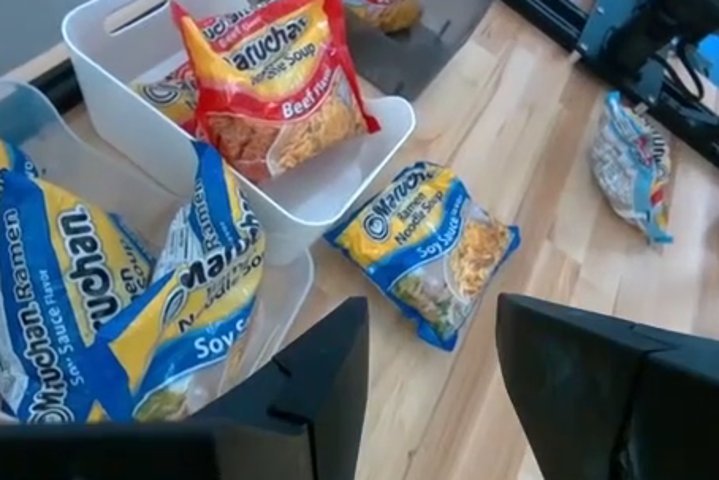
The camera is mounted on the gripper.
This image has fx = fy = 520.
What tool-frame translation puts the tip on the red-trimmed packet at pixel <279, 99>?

77 mm left, 24 mm up, 231 mm forward.

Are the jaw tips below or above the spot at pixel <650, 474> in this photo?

Above.

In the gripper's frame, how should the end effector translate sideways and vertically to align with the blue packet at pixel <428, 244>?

21 mm right, 84 mm down.

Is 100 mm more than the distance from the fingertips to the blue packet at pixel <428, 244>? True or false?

False.

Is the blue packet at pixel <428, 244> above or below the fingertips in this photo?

Above.

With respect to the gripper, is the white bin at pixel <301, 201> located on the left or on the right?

Left.

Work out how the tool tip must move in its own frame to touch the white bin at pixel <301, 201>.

74 mm left, 56 mm down, 276 mm forward.

